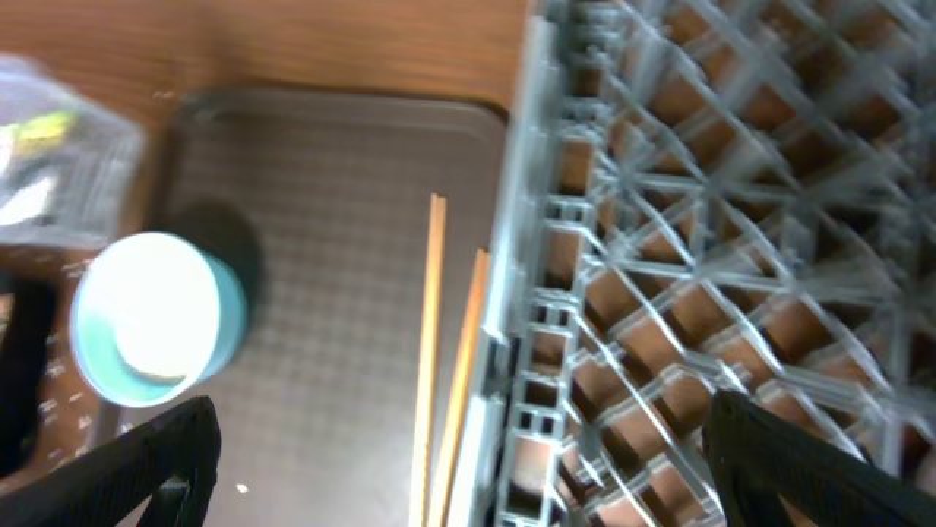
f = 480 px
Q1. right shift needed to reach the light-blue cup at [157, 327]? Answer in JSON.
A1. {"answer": false}

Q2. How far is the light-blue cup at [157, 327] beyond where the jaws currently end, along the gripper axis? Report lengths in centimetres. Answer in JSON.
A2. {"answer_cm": 23.1}

